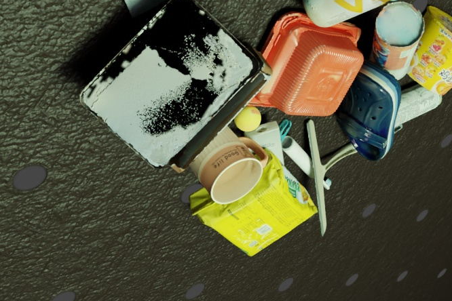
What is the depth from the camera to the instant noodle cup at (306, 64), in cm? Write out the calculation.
Edge pixels: (305, 14), (282, 111)
Real size across the view ≈ 15.2 cm
Size in the image = sqrt((305 - 282)^2 + (111 - 14)^2) = 100 px
Focal length ≈ 620 px
Distance from the camera = focal length * real size / size in the image = 620 * 15.2 / 100 = 94.2 cm
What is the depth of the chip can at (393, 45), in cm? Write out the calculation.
Edge pixels: (408, 2), (383, 68)
Real size across the view ≈ 10.9 cm
Size in the image = sqrt((408 - 383)^2 + (68 - 2)^2) = 71 px
Distance from the camera = focal length * real size / size in the image = 620 * 10.9 / 71 = 95.2 cm
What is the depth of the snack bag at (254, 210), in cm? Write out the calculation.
Edge pixels: (206, 225), (289, 172)
Real size across the view ≈ 16.7 cm
Size in the image = sqrt((289 - 206)^2 + (225 - 172)^2) = 98 px
Distance from the camera = focal length * real size / size in the image = 620 * 16.7 / 98 = 105.7 cm
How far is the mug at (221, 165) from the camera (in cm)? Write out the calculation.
Edge pixels: (203, 188), (247, 145)
Real size across the view ≈ 8.9 cm
Size in the image = sqrt((247 - 203)^2 + (188 - 145)^2) = 62 px
Distance from the camera = focal length * real size / size in the image = 620 * 8.9 / 62 = 89.0 cm
